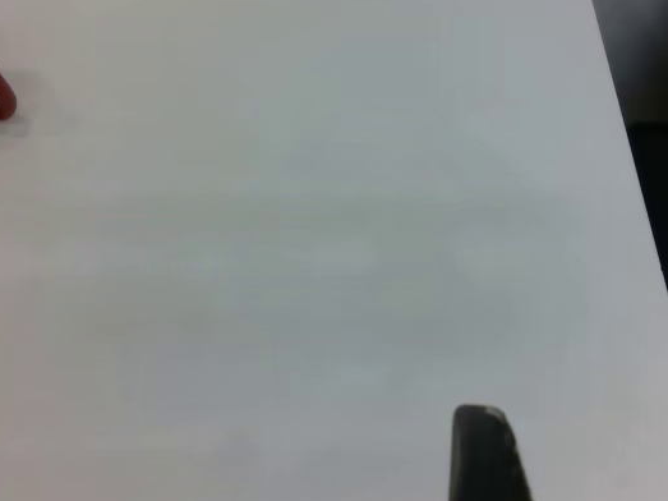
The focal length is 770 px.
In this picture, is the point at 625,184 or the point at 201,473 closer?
the point at 201,473

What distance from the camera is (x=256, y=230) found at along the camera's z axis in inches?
20.87

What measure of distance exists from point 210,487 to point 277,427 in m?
0.051

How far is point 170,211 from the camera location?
21.15 inches

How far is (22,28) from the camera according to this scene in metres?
0.617

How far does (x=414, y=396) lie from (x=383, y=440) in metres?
0.033

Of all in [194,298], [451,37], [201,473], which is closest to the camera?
[201,473]

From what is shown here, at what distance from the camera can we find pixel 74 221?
53.4 cm

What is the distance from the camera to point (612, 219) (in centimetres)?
53.3

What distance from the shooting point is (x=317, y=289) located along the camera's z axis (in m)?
0.509

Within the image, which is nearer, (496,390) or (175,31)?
(496,390)

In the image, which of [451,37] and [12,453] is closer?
[12,453]

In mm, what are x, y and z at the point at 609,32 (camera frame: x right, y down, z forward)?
(327, -259, 929)

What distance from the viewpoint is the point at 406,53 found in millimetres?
605

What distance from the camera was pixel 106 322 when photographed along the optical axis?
0.498 metres

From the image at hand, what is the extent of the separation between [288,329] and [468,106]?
22.1 cm

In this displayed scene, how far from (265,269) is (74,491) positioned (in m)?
0.176

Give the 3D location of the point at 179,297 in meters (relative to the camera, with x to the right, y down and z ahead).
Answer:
(-0.101, 0.030, 0.507)

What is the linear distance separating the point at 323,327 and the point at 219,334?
6.7 cm

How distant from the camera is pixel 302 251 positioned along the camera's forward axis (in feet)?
1.714

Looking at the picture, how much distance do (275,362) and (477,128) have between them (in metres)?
0.230

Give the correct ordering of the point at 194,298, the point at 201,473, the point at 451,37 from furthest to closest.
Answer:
the point at 451,37 → the point at 194,298 → the point at 201,473

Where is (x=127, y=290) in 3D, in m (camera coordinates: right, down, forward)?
(-0.135, 0.026, 0.509)
